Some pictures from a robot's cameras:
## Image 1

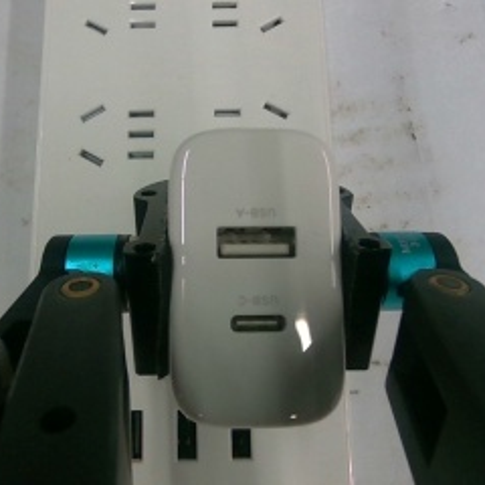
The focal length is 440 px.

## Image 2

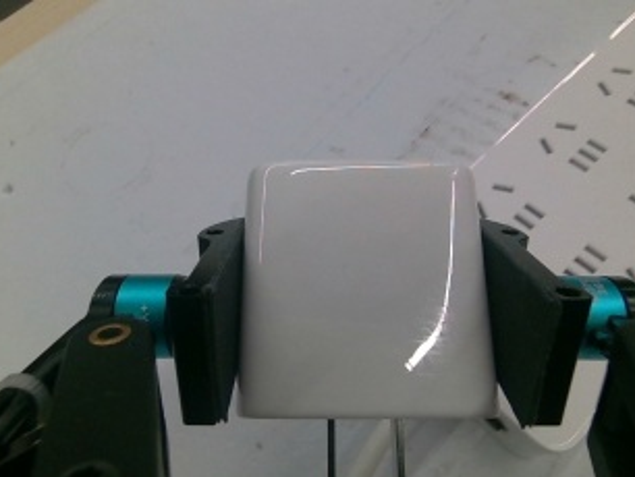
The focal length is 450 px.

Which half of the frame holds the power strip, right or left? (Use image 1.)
left
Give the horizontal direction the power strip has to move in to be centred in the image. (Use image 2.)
left
